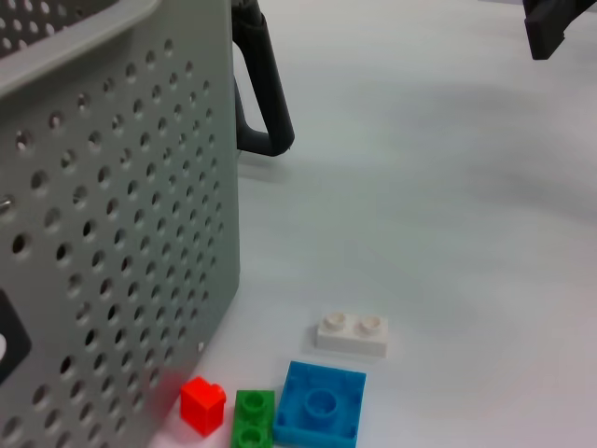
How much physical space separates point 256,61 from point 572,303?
20.7 cm

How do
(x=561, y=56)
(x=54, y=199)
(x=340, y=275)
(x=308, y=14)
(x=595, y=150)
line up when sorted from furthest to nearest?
(x=308, y=14) → (x=561, y=56) → (x=595, y=150) → (x=340, y=275) → (x=54, y=199)

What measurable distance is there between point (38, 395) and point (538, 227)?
0.902ft

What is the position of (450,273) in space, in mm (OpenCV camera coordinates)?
(82, 23, 295)

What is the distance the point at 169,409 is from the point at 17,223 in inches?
4.59

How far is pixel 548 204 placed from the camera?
34.1 cm

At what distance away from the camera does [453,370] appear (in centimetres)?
24.7

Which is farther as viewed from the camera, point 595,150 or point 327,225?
point 595,150

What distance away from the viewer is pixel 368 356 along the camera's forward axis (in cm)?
25.3

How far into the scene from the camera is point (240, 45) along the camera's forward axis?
1.036ft

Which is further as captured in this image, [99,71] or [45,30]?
[45,30]

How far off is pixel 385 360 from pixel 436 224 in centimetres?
10.6

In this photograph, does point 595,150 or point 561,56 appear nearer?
point 595,150

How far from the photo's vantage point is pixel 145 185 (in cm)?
16.9

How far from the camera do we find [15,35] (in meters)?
0.287

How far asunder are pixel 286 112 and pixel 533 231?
0.518ft

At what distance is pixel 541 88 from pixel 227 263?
1.148 ft

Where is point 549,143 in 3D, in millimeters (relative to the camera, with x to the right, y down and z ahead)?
(179, -59, 399)

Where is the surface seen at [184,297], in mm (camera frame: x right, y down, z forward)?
(-40, 25, 209)

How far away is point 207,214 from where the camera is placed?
0.709ft

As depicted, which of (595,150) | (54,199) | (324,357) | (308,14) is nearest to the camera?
(54,199)

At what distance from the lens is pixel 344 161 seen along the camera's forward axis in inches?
15.11

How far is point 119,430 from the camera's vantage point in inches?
7.22
